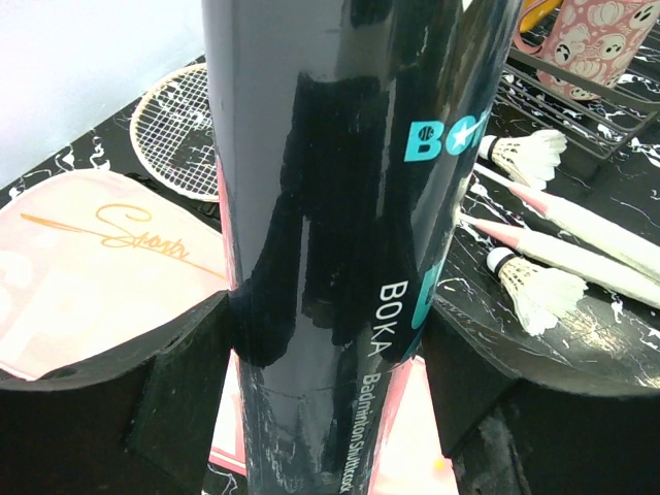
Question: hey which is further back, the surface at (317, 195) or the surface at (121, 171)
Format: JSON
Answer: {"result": "surface at (121, 171)"}

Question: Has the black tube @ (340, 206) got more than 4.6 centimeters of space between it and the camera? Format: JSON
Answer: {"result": true}

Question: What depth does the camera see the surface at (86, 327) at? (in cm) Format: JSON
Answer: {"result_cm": 41.5}

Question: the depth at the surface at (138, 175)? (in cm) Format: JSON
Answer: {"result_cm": 48.9}

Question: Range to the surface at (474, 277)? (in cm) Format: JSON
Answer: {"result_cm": 40.4}

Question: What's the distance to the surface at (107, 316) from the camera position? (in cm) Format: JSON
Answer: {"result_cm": 42.0}

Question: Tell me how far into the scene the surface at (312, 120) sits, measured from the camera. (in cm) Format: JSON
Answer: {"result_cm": 7.9}

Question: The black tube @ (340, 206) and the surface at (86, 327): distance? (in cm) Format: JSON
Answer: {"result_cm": 42.6}

